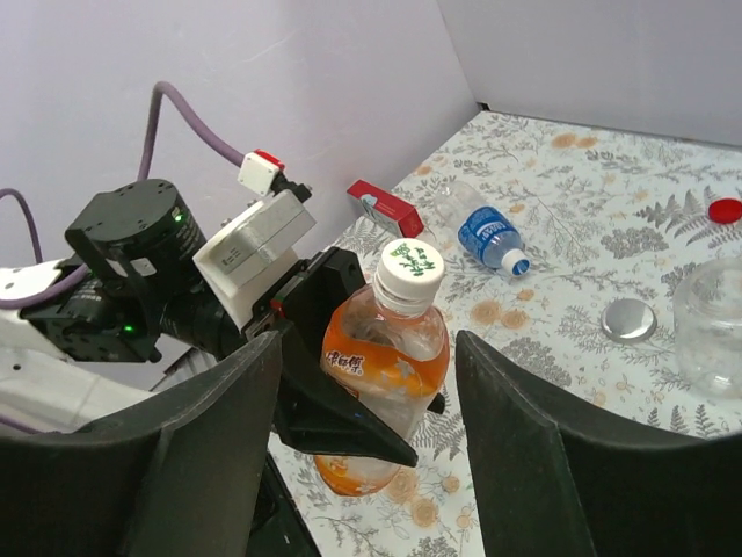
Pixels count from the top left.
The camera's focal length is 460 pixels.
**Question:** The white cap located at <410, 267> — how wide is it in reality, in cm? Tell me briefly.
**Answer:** Probably around 3 cm.

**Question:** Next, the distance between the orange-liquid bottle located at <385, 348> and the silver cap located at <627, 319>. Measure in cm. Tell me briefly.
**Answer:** Around 37 cm, point to point.

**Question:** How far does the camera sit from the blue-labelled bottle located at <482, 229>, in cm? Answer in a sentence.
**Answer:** It's roughly 61 cm from the lens.

